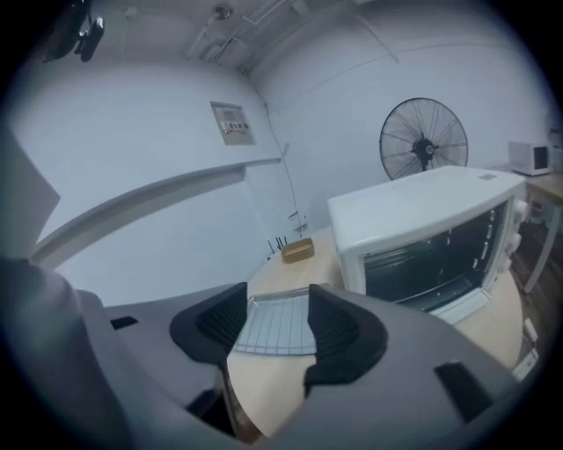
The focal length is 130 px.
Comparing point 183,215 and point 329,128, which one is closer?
point 183,215

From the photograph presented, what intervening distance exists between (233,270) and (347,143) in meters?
1.83

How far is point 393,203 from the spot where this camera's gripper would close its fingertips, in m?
0.22

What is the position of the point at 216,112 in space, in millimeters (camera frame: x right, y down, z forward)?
(-674, -1179, 1091)

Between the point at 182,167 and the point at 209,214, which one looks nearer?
the point at 182,167

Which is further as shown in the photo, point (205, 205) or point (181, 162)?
point (205, 205)

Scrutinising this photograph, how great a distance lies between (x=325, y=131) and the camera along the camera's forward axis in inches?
53.64

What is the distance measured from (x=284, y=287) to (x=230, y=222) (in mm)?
959

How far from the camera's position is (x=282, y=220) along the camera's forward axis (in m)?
1.72

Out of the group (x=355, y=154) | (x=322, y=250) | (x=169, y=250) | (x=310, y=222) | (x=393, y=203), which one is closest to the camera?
(x=393, y=203)

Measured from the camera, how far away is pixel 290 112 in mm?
1464

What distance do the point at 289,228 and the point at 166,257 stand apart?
141.0 cm

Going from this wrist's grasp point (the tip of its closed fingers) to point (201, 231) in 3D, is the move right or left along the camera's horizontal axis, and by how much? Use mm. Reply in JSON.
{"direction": "left", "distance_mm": 662}

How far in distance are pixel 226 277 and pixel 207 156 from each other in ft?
3.58

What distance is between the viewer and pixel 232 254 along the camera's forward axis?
1.22 meters

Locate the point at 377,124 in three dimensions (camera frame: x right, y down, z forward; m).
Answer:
(1.035, -1.044, 1.025)

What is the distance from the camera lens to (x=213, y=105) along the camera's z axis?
1048 mm

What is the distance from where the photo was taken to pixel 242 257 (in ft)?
4.26

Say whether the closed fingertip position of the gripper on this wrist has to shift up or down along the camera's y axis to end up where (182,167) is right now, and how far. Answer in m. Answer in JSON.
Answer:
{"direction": "up", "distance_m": 0.469}

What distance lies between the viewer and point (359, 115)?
1.09 m

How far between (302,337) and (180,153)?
129.1cm

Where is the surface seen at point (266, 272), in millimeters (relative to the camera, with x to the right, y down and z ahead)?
(-66, 250, 633)

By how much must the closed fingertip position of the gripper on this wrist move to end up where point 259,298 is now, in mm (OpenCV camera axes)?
(-69, 232, 350)

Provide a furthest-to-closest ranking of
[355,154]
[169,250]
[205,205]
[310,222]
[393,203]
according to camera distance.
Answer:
[310,222] > [355,154] > [205,205] > [169,250] > [393,203]

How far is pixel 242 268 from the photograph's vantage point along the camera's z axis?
1277 mm

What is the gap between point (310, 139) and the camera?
4.926 feet

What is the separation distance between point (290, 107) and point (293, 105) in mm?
44
